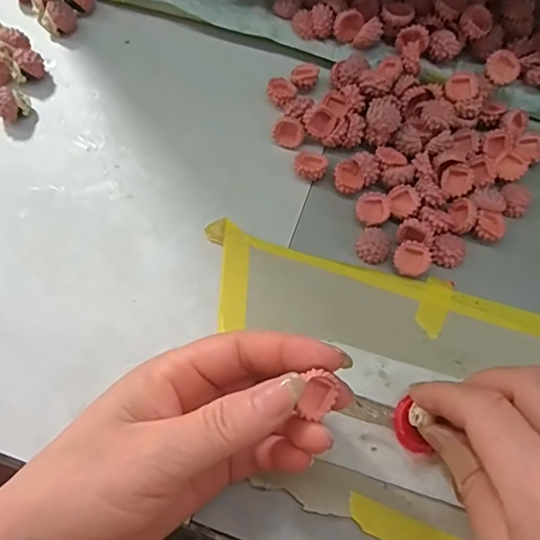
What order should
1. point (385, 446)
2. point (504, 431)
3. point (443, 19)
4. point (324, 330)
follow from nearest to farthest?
point (504, 431) < point (385, 446) < point (324, 330) < point (443, 19)

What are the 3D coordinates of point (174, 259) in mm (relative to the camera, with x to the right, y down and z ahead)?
(-55, -6, 291)

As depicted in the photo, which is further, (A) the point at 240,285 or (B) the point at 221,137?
(B) the point at 221,137

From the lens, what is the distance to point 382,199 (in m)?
0.293

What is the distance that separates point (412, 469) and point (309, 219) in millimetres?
146

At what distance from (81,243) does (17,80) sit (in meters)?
0.130

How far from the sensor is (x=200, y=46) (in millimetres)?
346

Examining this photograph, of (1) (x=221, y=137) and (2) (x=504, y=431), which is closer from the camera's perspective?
(2) (x=504, y=431)

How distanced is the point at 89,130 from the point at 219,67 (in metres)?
0.096

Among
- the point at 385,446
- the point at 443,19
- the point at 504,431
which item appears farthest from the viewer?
the point at 443,19

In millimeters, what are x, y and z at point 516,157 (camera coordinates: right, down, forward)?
(148, -67, 303)

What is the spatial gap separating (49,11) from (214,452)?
0.311 meters

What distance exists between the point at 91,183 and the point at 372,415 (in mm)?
212

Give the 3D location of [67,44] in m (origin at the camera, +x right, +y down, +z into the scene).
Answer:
(-0.141, -0.157, 0.351)

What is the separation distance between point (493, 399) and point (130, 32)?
0.325m

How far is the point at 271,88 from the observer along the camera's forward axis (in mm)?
325

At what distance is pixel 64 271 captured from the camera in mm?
284

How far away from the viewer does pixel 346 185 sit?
11.68 inches

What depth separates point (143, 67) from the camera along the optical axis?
13.45 inches

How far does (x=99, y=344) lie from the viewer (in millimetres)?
266

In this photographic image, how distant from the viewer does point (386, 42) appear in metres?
0.328

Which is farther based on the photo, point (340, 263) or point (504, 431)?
point (340, 263)

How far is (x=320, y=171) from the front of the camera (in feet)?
0.985
